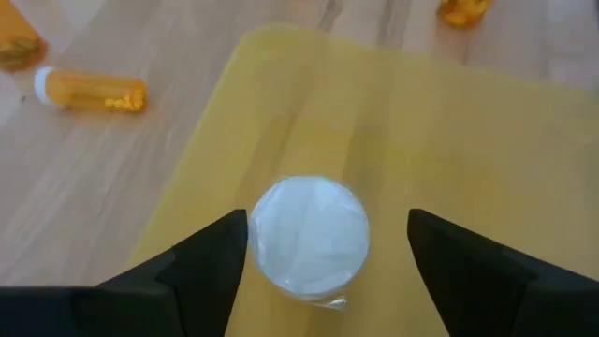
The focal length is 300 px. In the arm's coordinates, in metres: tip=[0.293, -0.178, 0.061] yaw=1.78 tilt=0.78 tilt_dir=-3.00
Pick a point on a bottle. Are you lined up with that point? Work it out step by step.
Bottle: pixel (309, 238)
Going straight down, the gripper lands at: (328, 228)
Error right in the image ≈ -0.007 m
Error up in the image ≈ -0.004 m
Image right, in the arm's axes = (cos(yaw), sin(yaw)) = (cos(1.78), sin(1.78)) = (-0.208, 0.978)
Image up, in the arm's axes = (-sin(yaw), cos(yaw)) = (-0.978, -0.208)
Move = error right * image right + error up * image up = -0.007 * (-0.208, 0.978) + (-0.004) * (-0.978, -0.208) = (0.005, -0.006) m
New position = tip + move = (0.293, -0.178) + (0.005, -0.006) = (0.298, -0.184) m
Length of the move = sqrt(0.005^2 + (-0.006)^2) = 0.008 m
Lined up (within 0.02 m)? 0.008 < 0.02, so yes
